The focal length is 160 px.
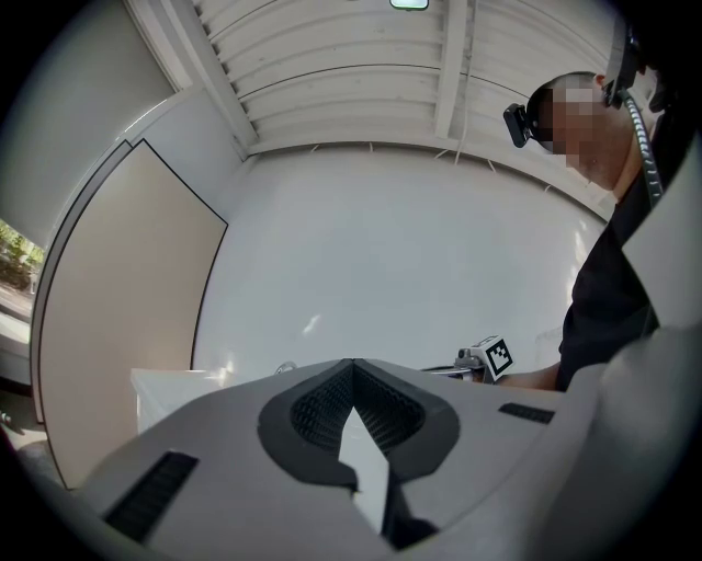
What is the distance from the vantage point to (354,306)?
2.606ft

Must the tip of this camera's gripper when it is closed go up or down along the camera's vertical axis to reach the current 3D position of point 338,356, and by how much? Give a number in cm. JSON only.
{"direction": "down", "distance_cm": 30.1}

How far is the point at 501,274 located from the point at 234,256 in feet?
5.56

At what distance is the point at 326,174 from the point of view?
1212mm

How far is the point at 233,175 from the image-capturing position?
1386 mm

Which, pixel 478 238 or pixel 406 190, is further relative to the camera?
pixel 406 190

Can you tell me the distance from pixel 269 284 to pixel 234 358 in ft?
1.56

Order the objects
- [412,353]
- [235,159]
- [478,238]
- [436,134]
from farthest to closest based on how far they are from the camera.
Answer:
[235,159] → [436,134] → [478,238] → [412,353]

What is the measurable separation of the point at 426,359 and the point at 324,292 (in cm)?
58.7

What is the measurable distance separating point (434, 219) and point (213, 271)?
1.55m

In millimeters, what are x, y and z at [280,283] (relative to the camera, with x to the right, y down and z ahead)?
(-399, 20, 895)

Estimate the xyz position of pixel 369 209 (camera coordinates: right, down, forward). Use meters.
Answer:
(0.117, -0.447, 1.008)

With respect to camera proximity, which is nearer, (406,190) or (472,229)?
(472,229)

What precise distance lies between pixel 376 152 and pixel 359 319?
142.9 centimetres

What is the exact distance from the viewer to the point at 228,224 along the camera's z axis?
1.17 m

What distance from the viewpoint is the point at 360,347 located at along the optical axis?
2.360 feet

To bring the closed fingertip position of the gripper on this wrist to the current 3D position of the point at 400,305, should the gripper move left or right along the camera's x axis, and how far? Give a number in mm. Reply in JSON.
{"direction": "right", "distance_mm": 230}

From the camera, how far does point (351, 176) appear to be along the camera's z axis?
1160 mm

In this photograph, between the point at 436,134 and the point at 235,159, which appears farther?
the point at 235,159

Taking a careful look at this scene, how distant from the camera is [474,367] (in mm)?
249

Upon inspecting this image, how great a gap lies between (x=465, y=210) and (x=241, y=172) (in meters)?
2.11

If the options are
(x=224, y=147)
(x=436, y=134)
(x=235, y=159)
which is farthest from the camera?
(x=235, y=159)

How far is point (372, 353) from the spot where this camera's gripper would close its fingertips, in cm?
66.2

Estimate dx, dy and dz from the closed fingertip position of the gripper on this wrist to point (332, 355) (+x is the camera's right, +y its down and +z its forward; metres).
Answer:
(-0.091, 0.298, 0.612)

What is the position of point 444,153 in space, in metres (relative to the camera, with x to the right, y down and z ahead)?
(0.837, -1.125, 1.150)

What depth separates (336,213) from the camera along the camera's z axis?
1.03 metres

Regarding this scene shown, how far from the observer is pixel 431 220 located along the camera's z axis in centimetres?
91.8
